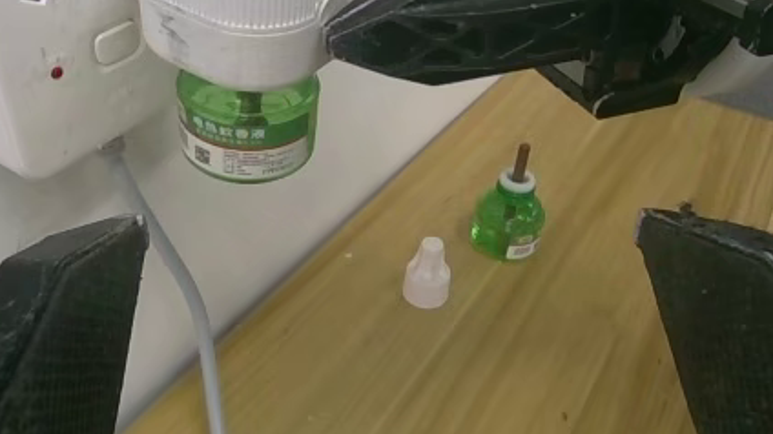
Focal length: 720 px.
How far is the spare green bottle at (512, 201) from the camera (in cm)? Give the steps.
Actual span ≈ 3.8 cm
Edge pixels: (486, 192), (544, 212)
Span in the image = √((544 - 486)² + (212 - 192)²) = 61 px
Depth = focal length · actual span / span in the image = 720 · 3.8 / 61 = 44.9 cm
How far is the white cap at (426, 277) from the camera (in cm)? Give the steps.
Actual span ≈ 4.2 cm
Edge pixels: (426, 237), (426, 309)
Span in the image = 309 - 237 = 72 px
Depth = focal length · actual span / span in the image = 720 · 4.2 / 72 = 42.0 cm
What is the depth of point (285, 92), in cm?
19.9
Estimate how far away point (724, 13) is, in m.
0.16
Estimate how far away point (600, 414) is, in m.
0.36
